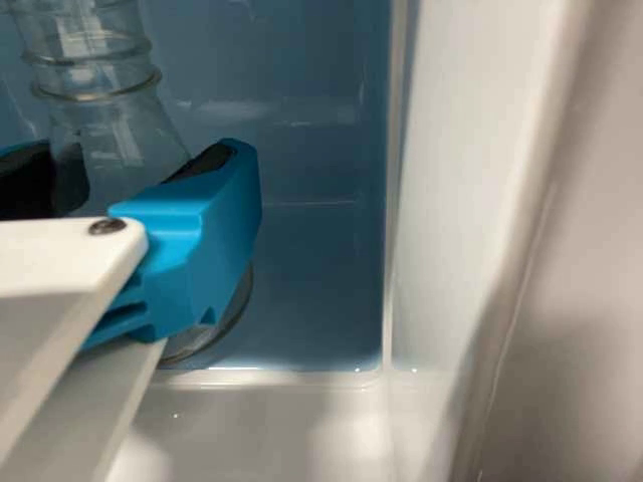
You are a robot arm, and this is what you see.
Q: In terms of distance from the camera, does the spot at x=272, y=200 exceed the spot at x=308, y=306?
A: Yes.
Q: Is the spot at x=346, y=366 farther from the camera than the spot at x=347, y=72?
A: No.
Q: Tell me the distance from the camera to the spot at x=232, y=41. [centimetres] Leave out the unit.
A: 22.2
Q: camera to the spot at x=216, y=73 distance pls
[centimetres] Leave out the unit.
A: 23.2
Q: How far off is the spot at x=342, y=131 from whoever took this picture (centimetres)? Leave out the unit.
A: 24.6
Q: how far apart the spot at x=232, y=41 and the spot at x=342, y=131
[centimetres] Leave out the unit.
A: 7.3
